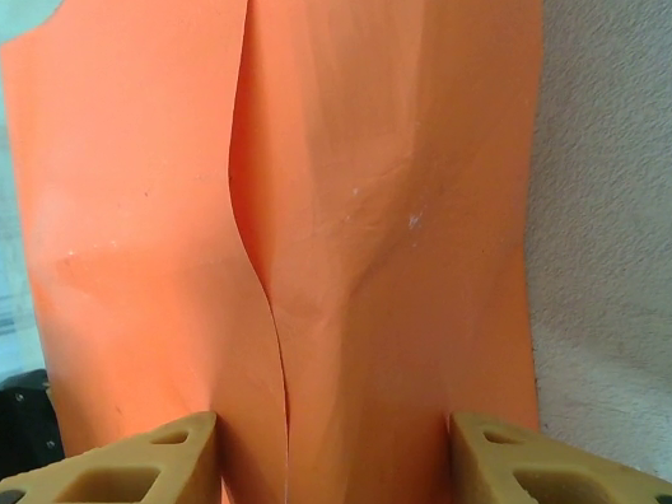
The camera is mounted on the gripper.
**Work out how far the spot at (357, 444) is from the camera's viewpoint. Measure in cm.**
~6.8cm

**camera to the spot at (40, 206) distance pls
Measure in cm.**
~15.0cm

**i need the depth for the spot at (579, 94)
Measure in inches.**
~3.9in

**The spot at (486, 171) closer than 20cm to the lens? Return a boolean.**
True

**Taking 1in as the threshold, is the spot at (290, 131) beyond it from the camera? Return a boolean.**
True

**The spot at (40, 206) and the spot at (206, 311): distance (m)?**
~0.096m

